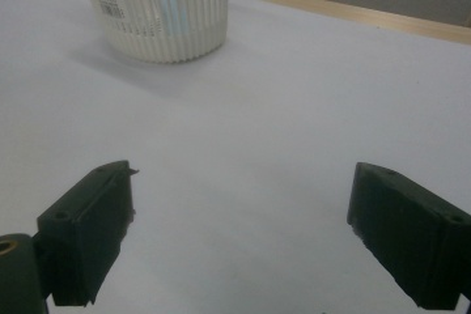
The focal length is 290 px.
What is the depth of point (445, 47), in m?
0.30
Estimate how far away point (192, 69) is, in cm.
29.2
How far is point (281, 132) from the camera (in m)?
0.23
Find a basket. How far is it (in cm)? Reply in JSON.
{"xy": [162, 30], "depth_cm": 27.0}
